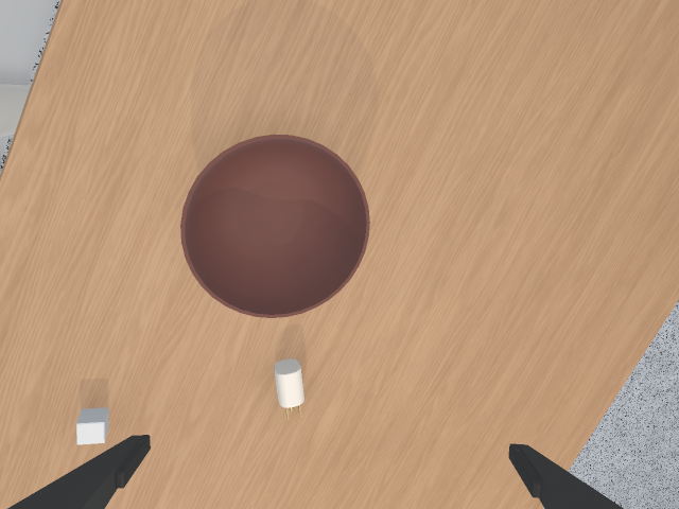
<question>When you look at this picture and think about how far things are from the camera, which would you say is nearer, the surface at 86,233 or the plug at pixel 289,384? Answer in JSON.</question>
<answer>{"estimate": "surface at 86,233"}</answer>
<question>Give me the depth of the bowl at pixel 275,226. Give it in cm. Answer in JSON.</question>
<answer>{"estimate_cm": 41.2}</answer>
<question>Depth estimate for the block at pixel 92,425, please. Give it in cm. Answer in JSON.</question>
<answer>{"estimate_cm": 40.3}</answer>
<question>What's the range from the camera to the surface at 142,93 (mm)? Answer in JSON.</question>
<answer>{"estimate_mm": 354}</answer>
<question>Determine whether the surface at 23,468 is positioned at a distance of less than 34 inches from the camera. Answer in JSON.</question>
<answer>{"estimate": true}</answer>
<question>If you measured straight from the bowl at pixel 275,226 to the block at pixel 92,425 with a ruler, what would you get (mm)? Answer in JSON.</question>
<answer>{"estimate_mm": 233}</answer>
